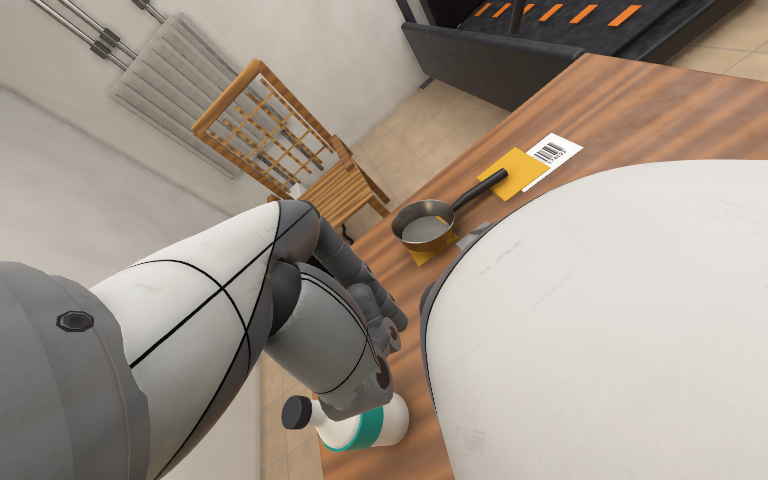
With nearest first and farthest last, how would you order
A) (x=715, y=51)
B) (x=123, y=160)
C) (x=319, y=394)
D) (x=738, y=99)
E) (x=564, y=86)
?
(x=319, y=394), (x=738, y=99), (x=564, y=86), (x=715, y=51), (x=123, y=160)

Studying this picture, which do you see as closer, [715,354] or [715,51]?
[715,354]

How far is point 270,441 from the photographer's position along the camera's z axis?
1.48 meters

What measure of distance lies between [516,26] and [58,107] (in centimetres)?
275.8

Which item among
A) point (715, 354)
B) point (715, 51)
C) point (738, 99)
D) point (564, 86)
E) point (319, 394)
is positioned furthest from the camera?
point (715, 51)

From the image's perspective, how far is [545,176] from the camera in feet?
1.71

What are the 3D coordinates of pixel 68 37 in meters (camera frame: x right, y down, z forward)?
(-1.874, -1.203, 1.606)

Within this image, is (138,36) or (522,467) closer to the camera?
(522,467)

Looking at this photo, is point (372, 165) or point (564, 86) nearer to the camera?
point (564, 86)

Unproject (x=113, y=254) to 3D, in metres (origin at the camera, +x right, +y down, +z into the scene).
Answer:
(-1.535, 0.082, 1.535)

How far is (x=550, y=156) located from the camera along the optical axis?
1.760 feet

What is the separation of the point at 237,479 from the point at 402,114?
267.3cm

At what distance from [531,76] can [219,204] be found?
8.527ft

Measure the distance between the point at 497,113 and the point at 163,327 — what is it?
202.0cm

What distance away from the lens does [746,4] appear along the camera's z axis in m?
1.18

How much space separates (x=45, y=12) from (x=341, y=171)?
6.186 feet

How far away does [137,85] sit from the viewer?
5.951 feet

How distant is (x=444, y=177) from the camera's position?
0.68 m

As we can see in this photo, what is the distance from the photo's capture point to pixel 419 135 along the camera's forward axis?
2.09m

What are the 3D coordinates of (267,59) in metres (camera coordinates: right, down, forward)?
(-0.852, -1.320, 1.977)

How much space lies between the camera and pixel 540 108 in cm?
61.4

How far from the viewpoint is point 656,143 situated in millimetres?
442

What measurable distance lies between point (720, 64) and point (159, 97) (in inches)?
120.15
